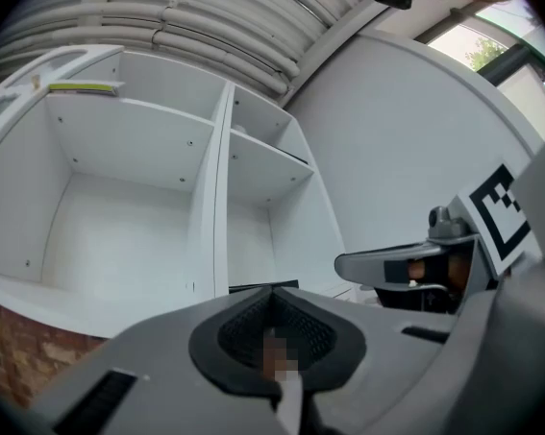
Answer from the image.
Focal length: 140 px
In this picture, how far from the camera is point 264,93?

~36.3 inches

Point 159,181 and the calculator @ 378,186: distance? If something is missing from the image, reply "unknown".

unknown

Along the viewing direction, how far away is the upright divider? If something is missing from the image, reply "unknown".

~7.6 inches

Could you estimate how far point 219,165 is from the camera?

~8.1 inches

